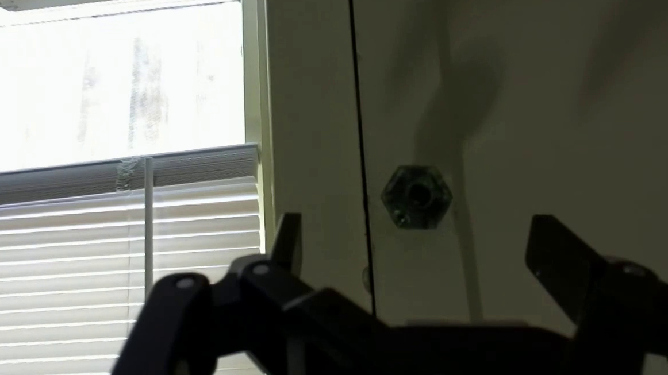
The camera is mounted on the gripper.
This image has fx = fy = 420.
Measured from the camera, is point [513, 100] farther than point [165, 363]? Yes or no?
yes
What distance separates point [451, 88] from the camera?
0.212 meters
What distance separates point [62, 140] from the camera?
0.673 meters
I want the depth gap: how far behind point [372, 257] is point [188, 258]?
0.350 meters
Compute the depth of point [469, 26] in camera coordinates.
0.216 meters
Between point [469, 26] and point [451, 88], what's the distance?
0.035 meters
